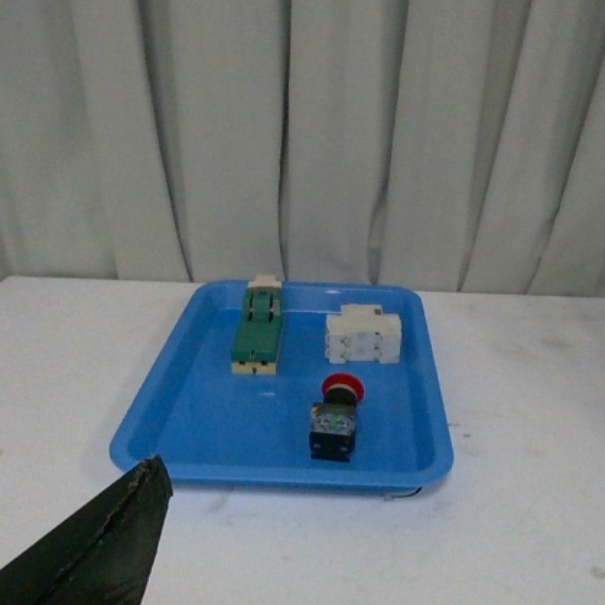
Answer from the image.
The distance from the gripper fingertips to the blue tray at <205, 415> is what? (in centimetres) Answer: Roughly 43.8 centimeters.
